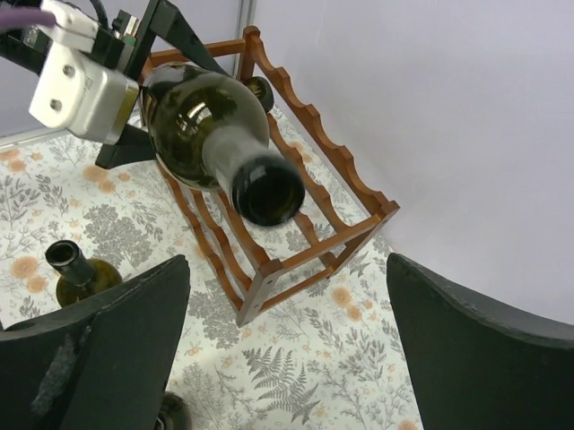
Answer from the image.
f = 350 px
Query: Pixel <61, 231> to pixel <309, 205>, how far (centimetres)?
Result: 49.9 cm.
Query: Quick one: depth of pixel <61, 231> (centimetres)?
Result: 64.3 cm.
Query: Depth to pixel <104, 155>, please. In centimetres, please.
Result: 25.8 cm.
Query: Work out how far pixel <425, 412> is from the camera's viewpoint. In centimetres, please.
Result: 10.8 cm.
Query: Estimate the camera's range to pixel <309, 205>. In centimetres, please.
Result: 80.9 cm.
Query: depth of pixel <377, 360>
In centimetres, please.
Result: 66.7 cm.
Query: Estimate the camera's range to pixel <369, 138>. In centimetres, please.
Result: 71.9 cm.
Query: Checking: how far is pixel <96, 53> from my camera right now (centimetres)?
Result: 18.7 cm.
